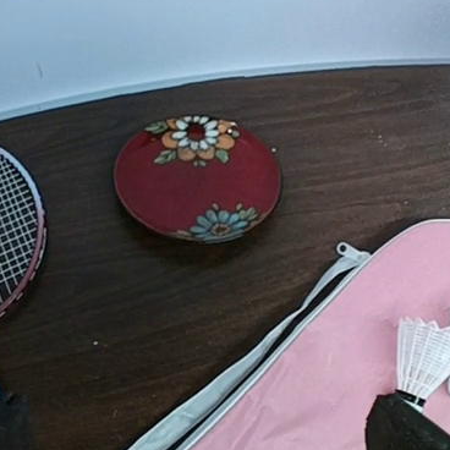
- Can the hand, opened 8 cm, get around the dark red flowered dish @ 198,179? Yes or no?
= no
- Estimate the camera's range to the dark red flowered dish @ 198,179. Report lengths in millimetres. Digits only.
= 394
